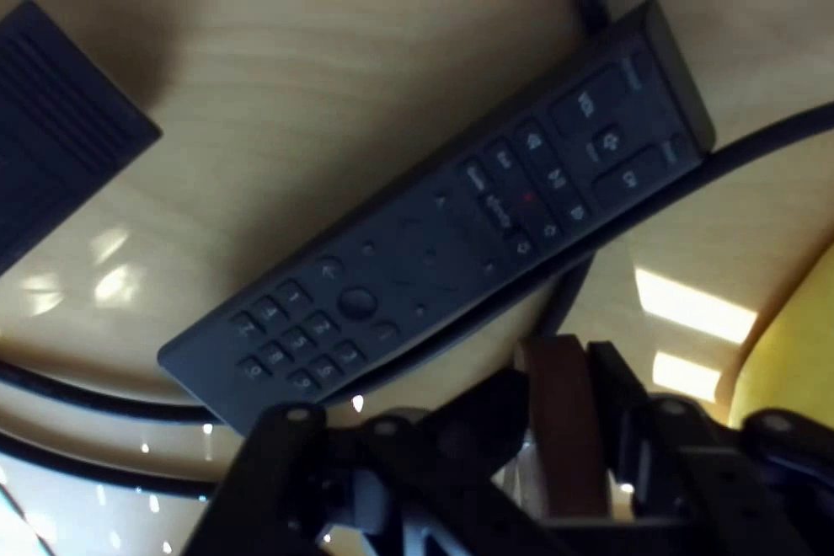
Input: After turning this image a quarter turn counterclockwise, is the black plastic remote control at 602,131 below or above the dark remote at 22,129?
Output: above
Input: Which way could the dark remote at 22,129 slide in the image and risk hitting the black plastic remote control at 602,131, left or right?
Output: right
